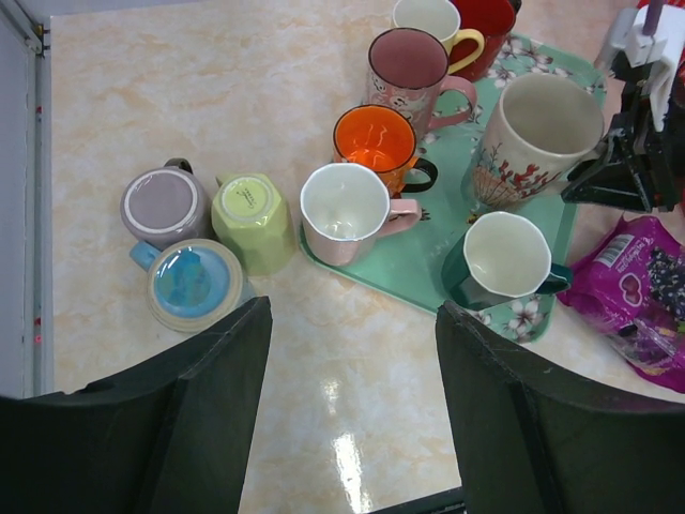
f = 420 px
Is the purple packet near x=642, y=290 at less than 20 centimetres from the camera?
nope
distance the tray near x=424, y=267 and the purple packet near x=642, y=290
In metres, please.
0.231 metres
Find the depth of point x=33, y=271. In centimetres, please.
50.3 centimetres
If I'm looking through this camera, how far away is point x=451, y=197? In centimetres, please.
52.7 centimetres
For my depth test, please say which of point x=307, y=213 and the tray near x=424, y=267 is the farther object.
the tray near x=424, y=267
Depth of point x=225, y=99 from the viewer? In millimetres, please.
558 millimetres
